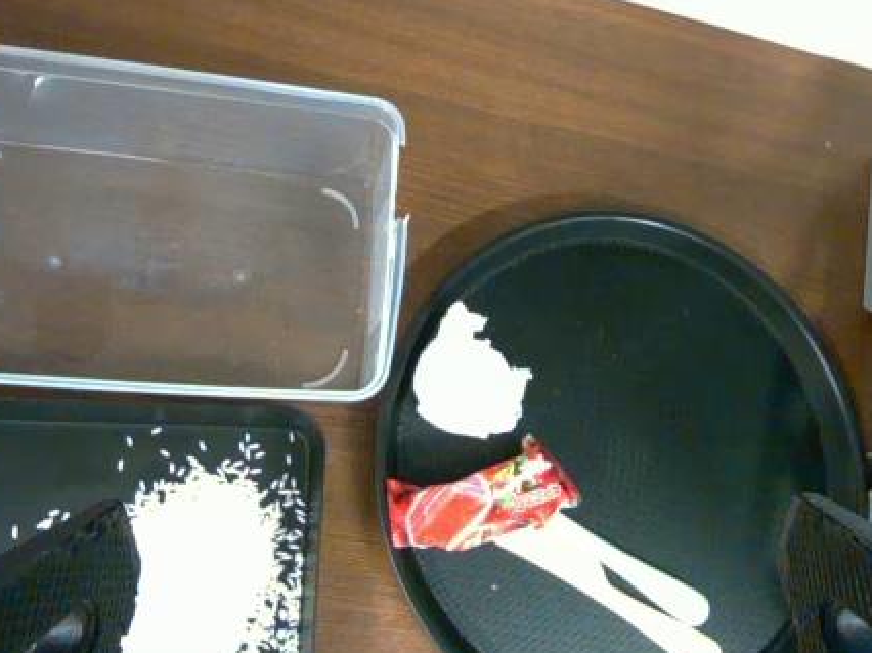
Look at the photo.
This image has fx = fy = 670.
The round black tray at (688, 408) is positioned to the gripper's right.
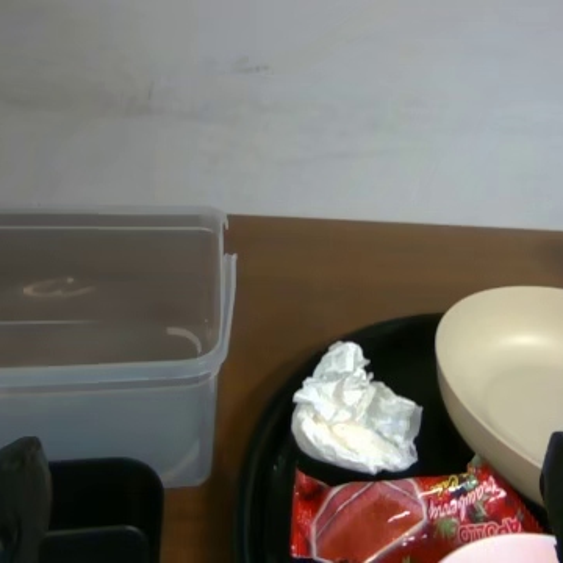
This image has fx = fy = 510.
The tissue at (355, 423) is positioned to the gripper's right.
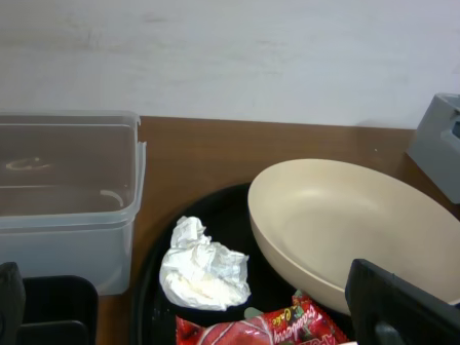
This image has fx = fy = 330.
The tissue at (203, 283) is positioned to the gripper's right.
